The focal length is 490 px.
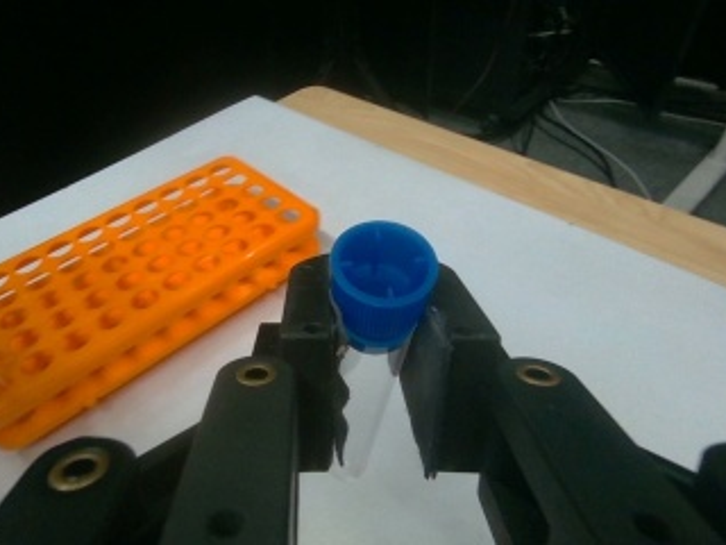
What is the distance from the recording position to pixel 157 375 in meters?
0.308

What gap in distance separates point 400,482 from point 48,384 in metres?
0.195

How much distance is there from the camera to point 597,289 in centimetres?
35.3

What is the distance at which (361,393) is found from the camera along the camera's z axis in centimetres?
9.5

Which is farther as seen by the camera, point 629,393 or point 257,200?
point 257,200

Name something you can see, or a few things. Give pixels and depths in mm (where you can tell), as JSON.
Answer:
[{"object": "clear test tube", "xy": [373, 398]}, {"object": "orange rack", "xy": [121, 307], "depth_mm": 286}]

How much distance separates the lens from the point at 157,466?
62 mm

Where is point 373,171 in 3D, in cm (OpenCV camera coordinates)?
(0.8, -9.5, 46.7)

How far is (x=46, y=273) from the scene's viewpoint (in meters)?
0.310

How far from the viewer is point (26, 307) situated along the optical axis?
286mm

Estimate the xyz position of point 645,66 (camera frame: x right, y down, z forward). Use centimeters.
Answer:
(83.7, -61.3, 154.0)

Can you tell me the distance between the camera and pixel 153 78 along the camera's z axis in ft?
3.621

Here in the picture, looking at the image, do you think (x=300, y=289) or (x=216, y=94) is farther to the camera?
(x=216, y=94)

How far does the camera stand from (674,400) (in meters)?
0.291

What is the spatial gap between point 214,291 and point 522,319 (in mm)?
203

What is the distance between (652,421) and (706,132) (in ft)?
5.829

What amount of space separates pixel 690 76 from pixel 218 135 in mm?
1943

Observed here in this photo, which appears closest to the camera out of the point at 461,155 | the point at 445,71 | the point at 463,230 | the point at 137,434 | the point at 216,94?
the point at 137,434
